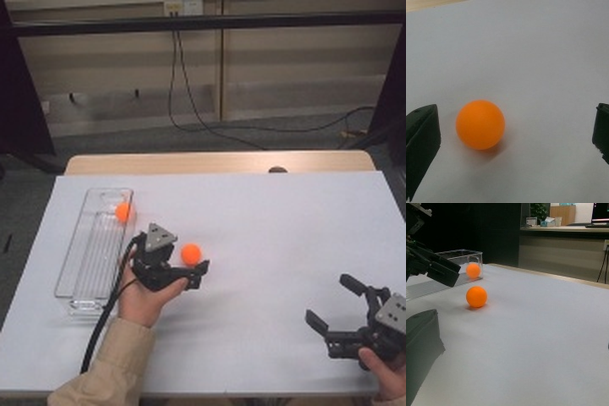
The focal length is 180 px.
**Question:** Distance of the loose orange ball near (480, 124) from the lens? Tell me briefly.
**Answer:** Its depth is about 13.5 cm.

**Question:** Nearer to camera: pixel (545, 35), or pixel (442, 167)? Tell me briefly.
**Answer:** Pixel (442, 167), by the look of it.

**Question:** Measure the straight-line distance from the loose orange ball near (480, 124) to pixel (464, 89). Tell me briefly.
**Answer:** About 7.4 cm.

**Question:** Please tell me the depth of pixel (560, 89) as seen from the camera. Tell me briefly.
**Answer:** The camera is 21.7 cm from pixel (560, 89).

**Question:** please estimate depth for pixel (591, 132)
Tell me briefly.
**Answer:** 18.5 cm or so.

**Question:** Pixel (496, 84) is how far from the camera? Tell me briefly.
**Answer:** The camera is 20.9 cm from pixel (496, 84).

